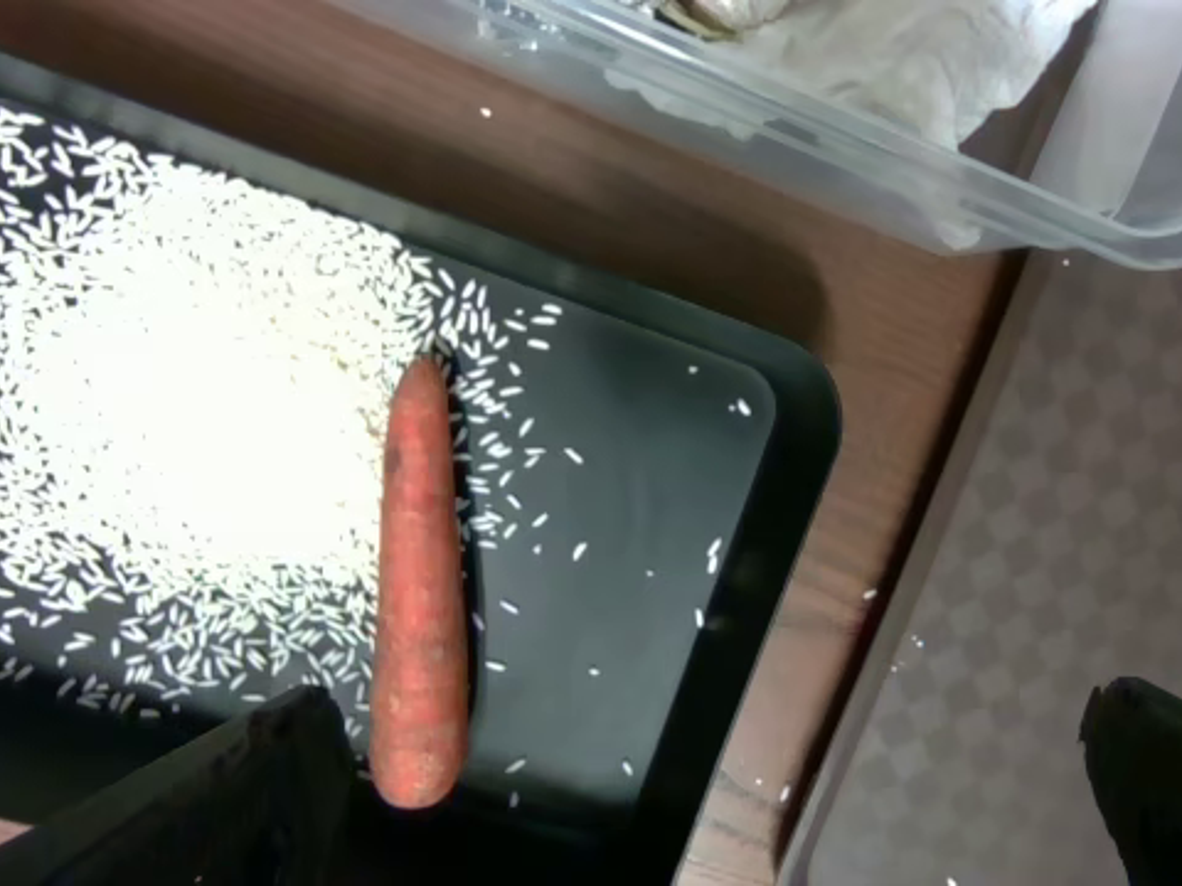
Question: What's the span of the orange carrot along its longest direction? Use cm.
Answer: approximately 13 centimetres

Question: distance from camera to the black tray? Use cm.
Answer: approximately 25 centimetres

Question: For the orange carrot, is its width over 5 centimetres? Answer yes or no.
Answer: no

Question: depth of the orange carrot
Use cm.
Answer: approximately 23 centimetres

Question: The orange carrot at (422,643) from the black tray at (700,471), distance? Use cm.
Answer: approximately 10 centimetres

